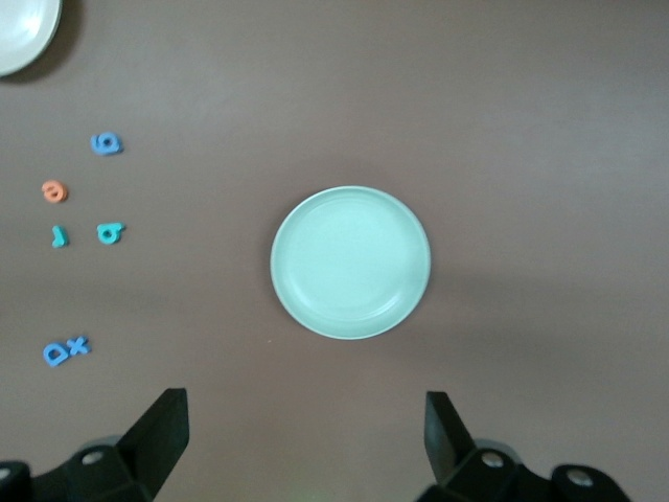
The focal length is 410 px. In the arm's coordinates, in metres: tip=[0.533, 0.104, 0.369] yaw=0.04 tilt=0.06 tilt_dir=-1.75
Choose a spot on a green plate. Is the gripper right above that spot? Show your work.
Green plate: at (351, 248)
Going straight down, the gripper lands at: (329, 248)
Offset right in the picture ~ 0.028 m
Offset up in the picture ~ 0.000 m
Picture right, in the arm's axes = (cos(yaw), sin(yaw)) = (cos(0.04), sin(0.04)) = (0.999, 0.040)
Picture up, in the arm's axes = (-sin(yaw), cos(yaw)) = (-0.040, 0.999)
Move = offset right * picture right + offset up * picture up = 0.028 * (0.999, 0.040) + 0.000 * (-0.040, 0.999) = (0.028, 0.001) m
Target = tip + move = (0.533, 0.104) + (0.028, 0.001) = (0.561, 0.105) m
Length of the move = sqrt(0.028**2 + 0.001**2) = 0.028 m
Lined up (within 0.02 m)? 0.028 >= 0.02, so no
